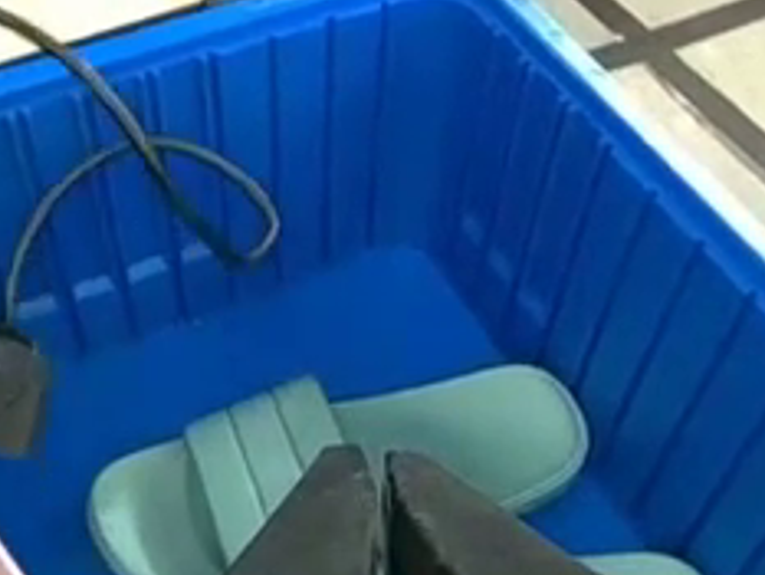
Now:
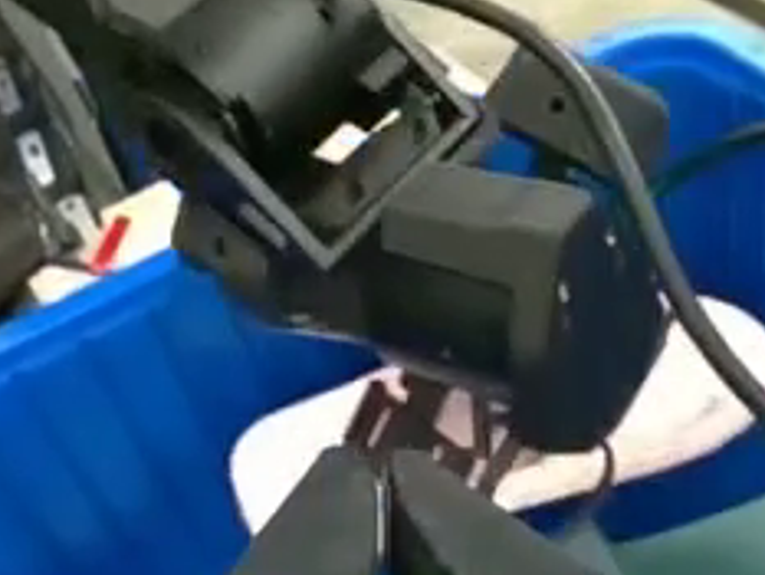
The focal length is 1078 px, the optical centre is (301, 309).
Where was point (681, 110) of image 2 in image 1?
[446, 36]
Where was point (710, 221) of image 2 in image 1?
[460, 132]
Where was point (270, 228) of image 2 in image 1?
moved
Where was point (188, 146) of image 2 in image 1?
moved
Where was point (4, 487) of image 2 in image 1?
out of view
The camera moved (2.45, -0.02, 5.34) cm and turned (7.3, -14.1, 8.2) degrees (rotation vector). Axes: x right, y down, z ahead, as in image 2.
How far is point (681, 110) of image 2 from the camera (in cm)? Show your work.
Match in image 1: (446, 36)
Lens distortion: small
Corrected for the turn = (446, 36) rotated by (-7.3, 14.1, -8.2) degrees = (690, 129)
Disparity in y = 129 - 110 = 19 px
Pixels from centre = 129 - 309 = -180 px
Depth = (focal length * move down - pixels from centre * move ahead) / disparity = (1078 * (-0.02) - (-180) * 5.34) / 19 = (-21.56 - (-961.2)) / 19 = 939.64 / 19 = 49.5 cm
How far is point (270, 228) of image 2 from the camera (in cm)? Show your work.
Match in image 1: it moved, so can't triangulate
Estimated depth: about 29.2 cm
